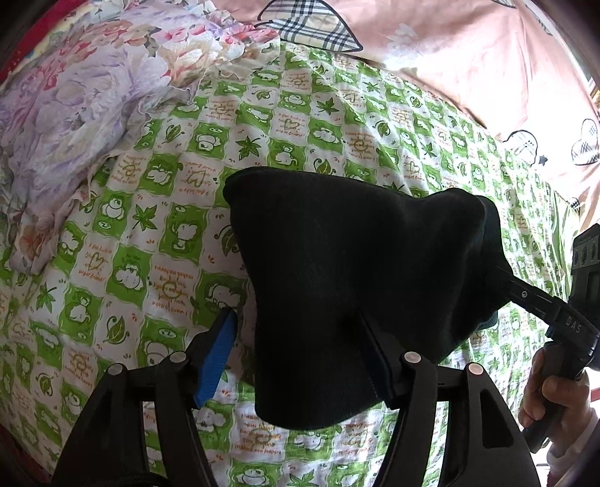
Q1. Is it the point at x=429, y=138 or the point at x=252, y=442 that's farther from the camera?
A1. The point at x=429, y=138.

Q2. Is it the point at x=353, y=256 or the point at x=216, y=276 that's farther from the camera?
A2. The point at x=216, y=276.

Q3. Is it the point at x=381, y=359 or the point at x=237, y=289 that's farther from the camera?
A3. The point at x=237, y=289.

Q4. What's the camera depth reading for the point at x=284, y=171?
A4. 0.136 m.

